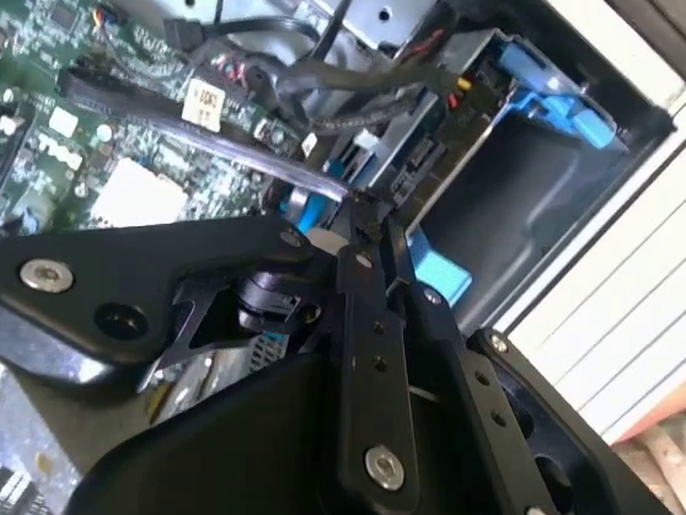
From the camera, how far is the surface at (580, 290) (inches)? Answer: Somewhere near 14.7 inches.
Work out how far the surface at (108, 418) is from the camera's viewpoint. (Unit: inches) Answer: Maybe 2.6 inches.
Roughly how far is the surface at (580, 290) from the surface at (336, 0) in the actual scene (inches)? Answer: Close to 11.4 inches.
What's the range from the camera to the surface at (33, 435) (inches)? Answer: About 2.5 inches.
